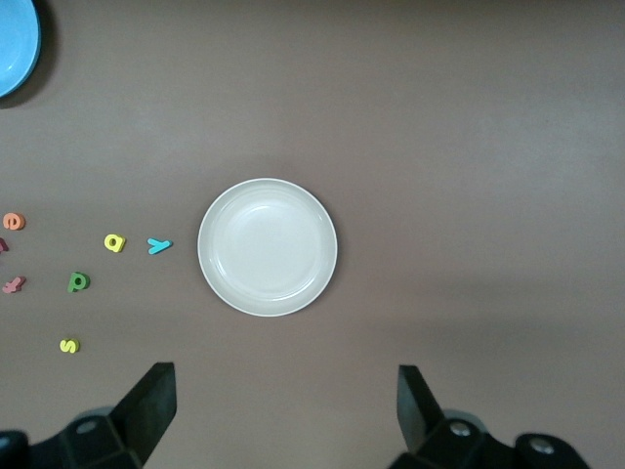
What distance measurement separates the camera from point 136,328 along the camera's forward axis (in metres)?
0.581

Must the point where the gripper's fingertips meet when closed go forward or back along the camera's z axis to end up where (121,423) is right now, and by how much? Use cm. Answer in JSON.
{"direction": "back", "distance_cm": 5.1}

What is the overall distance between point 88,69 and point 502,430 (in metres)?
0.820

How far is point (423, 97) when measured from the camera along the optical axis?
0.530 meters

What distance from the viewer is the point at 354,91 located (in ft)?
1.744

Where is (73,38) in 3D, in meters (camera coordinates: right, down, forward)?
(-0.344, -0.282, 0.534)

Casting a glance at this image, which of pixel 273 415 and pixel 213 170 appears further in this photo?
pixel 273 415

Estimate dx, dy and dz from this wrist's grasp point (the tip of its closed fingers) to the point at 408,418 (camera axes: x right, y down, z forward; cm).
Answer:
(4.3, 0.3, -3.5)

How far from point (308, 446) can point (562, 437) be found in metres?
0.394

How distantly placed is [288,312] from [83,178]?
0.363m

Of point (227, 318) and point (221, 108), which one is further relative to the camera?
point (227, 318)

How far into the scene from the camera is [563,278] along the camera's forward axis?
1.814 ft

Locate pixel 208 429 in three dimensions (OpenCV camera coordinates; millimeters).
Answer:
(-169, 307, 596)

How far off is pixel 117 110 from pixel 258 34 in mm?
230

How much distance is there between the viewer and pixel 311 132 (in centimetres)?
53.9

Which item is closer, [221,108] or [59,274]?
[221,108]

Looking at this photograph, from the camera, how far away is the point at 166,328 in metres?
0.579

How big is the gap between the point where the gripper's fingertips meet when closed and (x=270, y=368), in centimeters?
44.5

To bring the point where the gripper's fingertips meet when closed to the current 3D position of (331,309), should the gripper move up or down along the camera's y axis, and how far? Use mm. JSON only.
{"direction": "down", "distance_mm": 50}

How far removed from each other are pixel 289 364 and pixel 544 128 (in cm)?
50.7

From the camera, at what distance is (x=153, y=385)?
0.129 meters

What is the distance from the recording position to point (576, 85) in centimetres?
52.3

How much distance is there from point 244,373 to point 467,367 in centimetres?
34.1

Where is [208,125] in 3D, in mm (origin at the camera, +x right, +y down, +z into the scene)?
(-153, -159, 542)

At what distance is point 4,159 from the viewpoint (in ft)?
1.825
